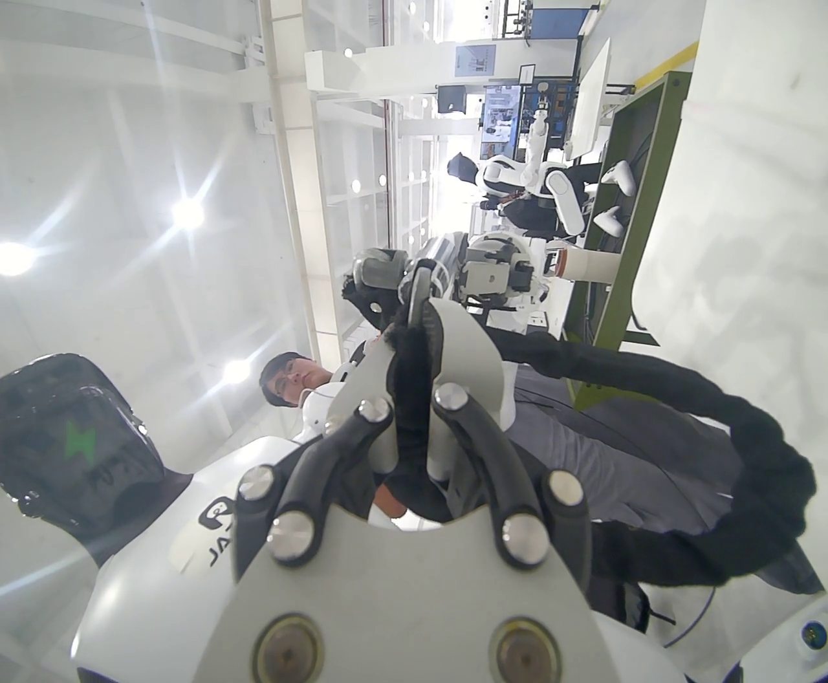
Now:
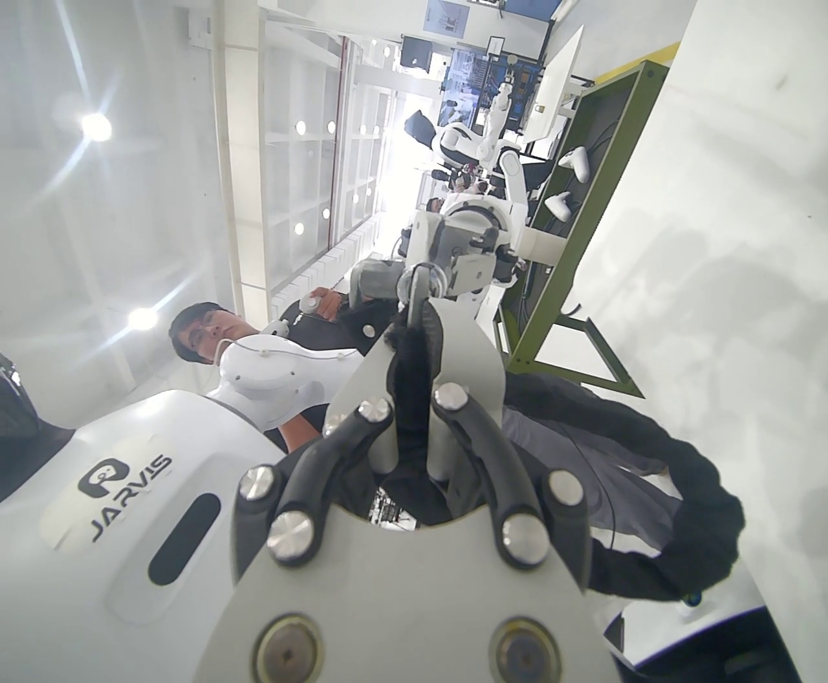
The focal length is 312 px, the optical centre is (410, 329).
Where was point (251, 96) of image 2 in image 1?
[311, 167]
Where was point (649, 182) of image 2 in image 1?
[692, 190]
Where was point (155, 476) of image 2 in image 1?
hidden
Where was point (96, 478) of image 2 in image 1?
[212, 513]
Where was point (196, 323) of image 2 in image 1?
[280, 372]
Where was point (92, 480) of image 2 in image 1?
[209, 514]
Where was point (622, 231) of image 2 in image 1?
[674, 243]
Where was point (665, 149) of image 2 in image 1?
[701, 157]
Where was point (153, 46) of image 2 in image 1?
[228, 141]
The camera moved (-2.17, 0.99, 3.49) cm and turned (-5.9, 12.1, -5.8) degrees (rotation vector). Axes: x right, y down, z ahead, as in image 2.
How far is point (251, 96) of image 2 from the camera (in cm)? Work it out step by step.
Same point in image 1: (311, 167)
Lens distortion: too large to triangulate
Estimated depth ~ 348.1 cm
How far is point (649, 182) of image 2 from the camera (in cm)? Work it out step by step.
Same point in image 1: (692, 190)
Lens distortion: too large to triangulate
Estimated depth ~ 41.7 cm
